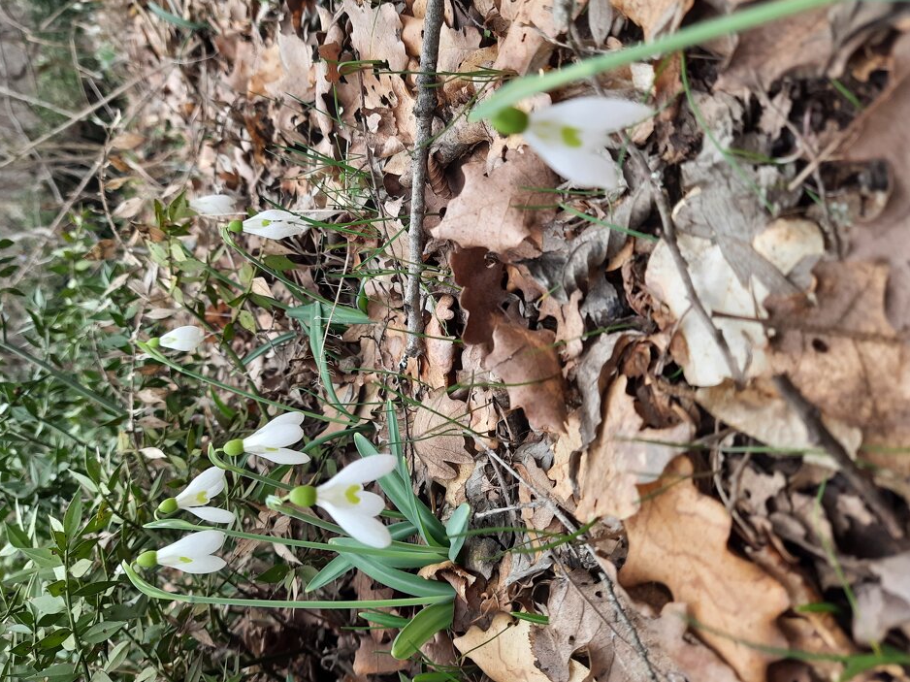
Input: Which lies at the greater depth: the dry oak leaf at (624,457) or the white snowdrop flower at (577,136)?
Output: The dry oak leaf is the farther one.
Input: Tell me the distance from the camera to the white petal at (593,114). No need to be exact.
Output: It's about 154 mm away.
Input: How much further from the lens than the thin branch at (836,453) is point (726,208)? No need to be exact.
Output: It's 27 mm farther away.
Input: Estimate the distance between the camera and the bare stick at (683,267). No need to be exact.
Output: 186 mm from the camera.
Input: Say whether point (794,28) is located less than 120 mm from the camera that shot this.
Output: no
Input: Which has the larger distance to the camera, point (878,147) or point (686,482)?
Output: Point (686,482) is the more distant one.
Input: How much distance lies between the white snowdrop flower at (577,136) and the thin branch at (836,453), point to point? No need to be exact.
Output: Around 90 mm, point to point.
